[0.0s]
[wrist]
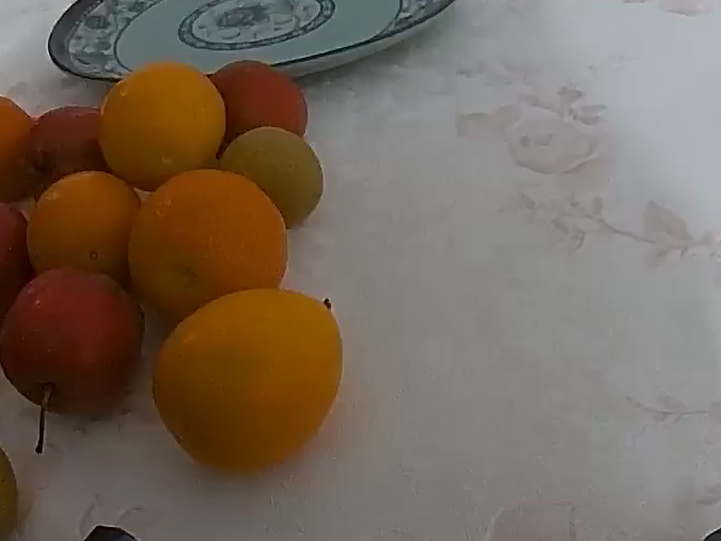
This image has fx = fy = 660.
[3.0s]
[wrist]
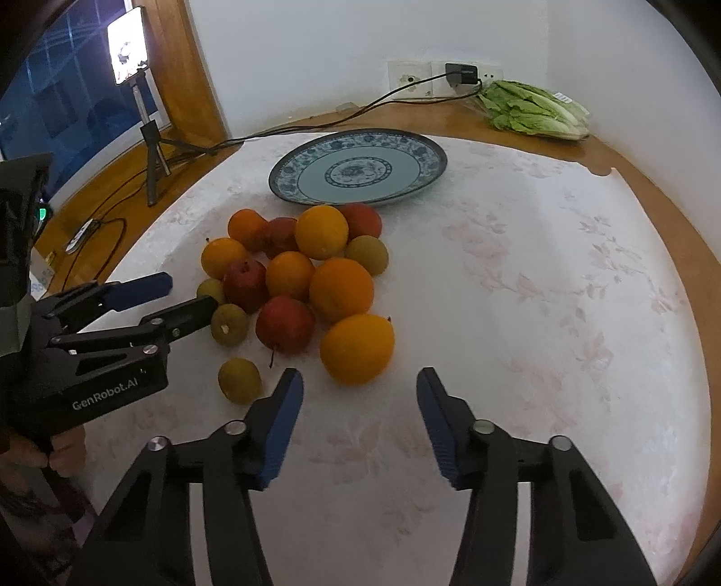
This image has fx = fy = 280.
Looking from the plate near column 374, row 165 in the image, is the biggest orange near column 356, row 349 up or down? down
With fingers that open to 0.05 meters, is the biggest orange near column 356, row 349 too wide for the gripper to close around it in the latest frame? No.
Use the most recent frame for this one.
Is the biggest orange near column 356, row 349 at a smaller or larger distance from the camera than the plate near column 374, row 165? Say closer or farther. closer
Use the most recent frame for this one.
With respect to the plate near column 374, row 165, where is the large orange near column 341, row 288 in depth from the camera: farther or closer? closer
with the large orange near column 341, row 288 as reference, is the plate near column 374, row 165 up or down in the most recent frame up
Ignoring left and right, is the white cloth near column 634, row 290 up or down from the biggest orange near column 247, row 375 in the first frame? up
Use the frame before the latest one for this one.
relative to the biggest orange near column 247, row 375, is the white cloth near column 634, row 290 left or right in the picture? right
